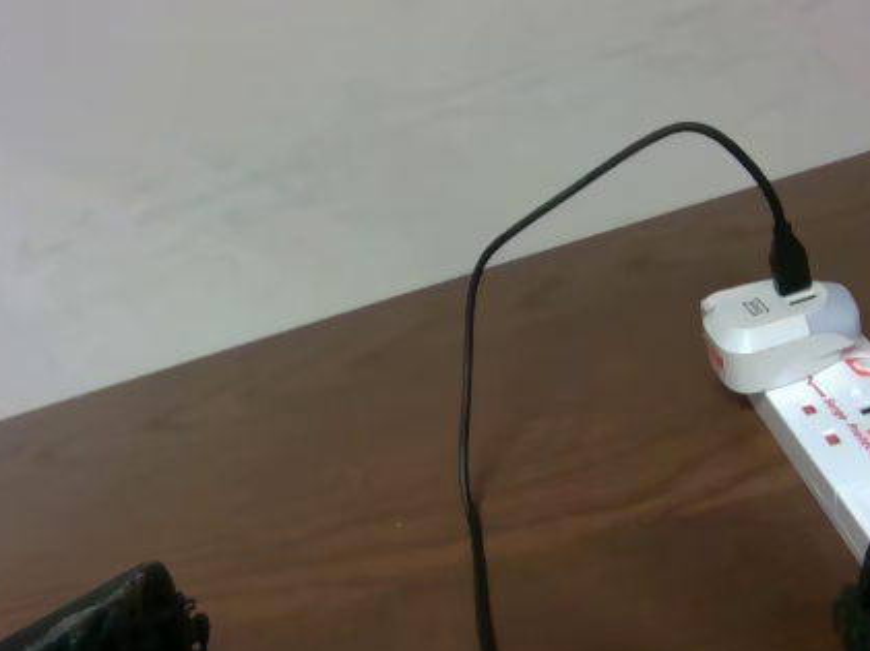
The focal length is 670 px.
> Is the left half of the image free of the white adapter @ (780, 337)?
Yes
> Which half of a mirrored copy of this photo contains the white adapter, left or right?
Left
